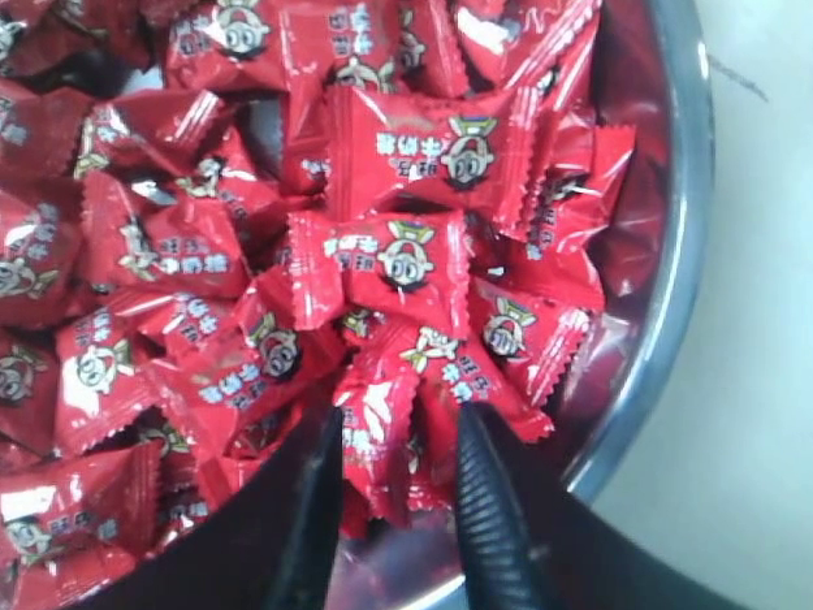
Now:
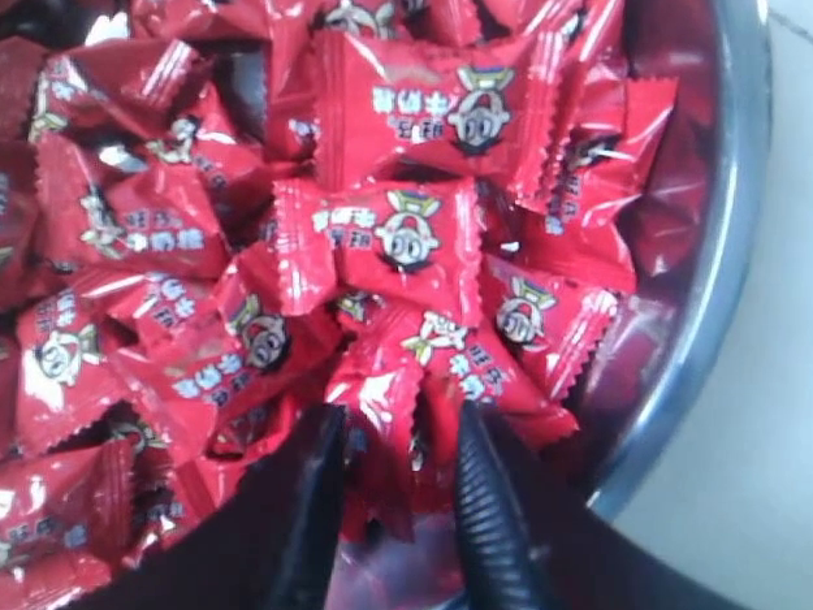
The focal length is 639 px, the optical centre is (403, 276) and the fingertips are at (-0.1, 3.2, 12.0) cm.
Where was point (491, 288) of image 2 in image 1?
[478, 306]
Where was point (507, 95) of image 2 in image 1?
[491, 140]
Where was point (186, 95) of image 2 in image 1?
[212, 138]
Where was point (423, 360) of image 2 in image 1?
[419, 369]
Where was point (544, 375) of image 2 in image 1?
[526, 384]
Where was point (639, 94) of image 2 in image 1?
[604, 139]
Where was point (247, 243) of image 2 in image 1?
[265, 267]
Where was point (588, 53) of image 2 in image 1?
[561, 104]
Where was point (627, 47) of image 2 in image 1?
[595, 98]
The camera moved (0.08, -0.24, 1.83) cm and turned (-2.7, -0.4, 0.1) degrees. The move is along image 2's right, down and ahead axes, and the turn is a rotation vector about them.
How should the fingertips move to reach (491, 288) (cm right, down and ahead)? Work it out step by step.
Same point in image 1: (478, 306)
Lens distortion: small
Without the rotation = (478, 306) rotated by (2.7, 0.4, -0.1) degrees = (482, 276)
Shift in y = 276 - 288 = -12 px
Pixels from centre = 276 - 276 = 0 px
Depth = (focal length * move down - pixels from centre * move ahead) / shift = (639 * (-0.24) - 0 * 1.83) / (-12) = (-153.36 - 0) / (-12) = -153.36 / (-12) = 12.8 cm
Right of the camera = (x - centre x) * depth / focal length = (491 - 403) * 12.8 / 639 = 1.8 cm
Down from the camera = (y - centre y) * depth / focal length = (288 - 276) * 12.8 / 639 = 0.2 cm
Offset = (right, down, depth) - fingertips = (1.8, 0.2, 12.8) - (-0.1, 3.2, 12.0) = (1.9, -3.0, 0.8) cm
Is that point where the fingertips would close? no
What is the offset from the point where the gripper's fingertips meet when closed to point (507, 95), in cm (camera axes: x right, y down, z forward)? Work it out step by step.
Same point in image 1: (491, 140)
Lens distortion: small
Without the rotation = (491, 140) rotated by (2.7, 0.4, -0.1) degrees = (496, 108)
Shift in y = 108 - 95 = 13 px
Pixels from centre = 108 - 276 = -168 px
Depth = (focal length * move down - pixels from centre * move ahead) / shift = (639 * (-0.24) - (-168) * 1.83) / 13 = (-153.36 - (-307.44)) / 13 = 154.08 / 13 = 11.9 cm
Right of the camera = (x - centre x) * depth / focal length = (507 - 403) * 11.9 / 639 = 1.9 cm
Down from the camera = (y - centre y) * depth / focal length = (95 - 276) * 11.9 / 639 = -3.4 cm
Offset = (right, down, depth) - fingertips = (1.9, -3.4, 11.9) - (-0.1, 3.2, 12.0) = (2.0, -6.6, -0.1) cm
Is that point where the fingertips would close? no
